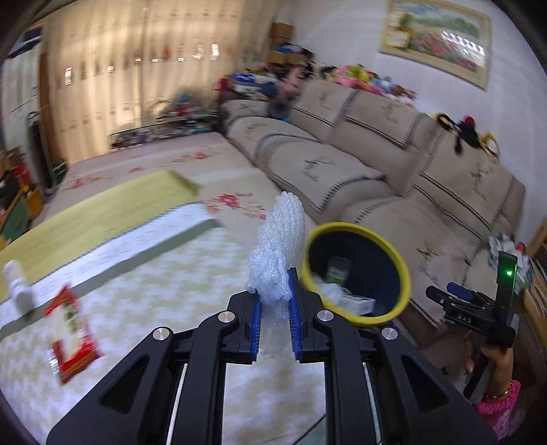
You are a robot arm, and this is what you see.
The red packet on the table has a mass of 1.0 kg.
Is it the counter located at (x=164, y=308) or the spot at pixel (x=381, y=106) that's closer to the camera? Tell me briefly. -> It's the counter located at (x=164, y=308).
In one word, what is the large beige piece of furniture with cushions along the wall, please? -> Sofa
In this picture, how far from the camera is the trash bin located at (x=405, y=270)? Tell me briefly. -> 36.0 cm or so.
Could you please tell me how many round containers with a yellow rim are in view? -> Just one
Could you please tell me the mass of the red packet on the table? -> 1.0 kg
Tell me how far into the scene the beige sofa located at (x=376, y=171) sits, measured from the camera. Tell me briefly. -> I'd estimate 123.8 cm.
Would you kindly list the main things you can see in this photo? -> Sofa, patterned table covering, yellow-rimmed container, speckled cloth, red packet, white cylinder, framed picture, black grippers
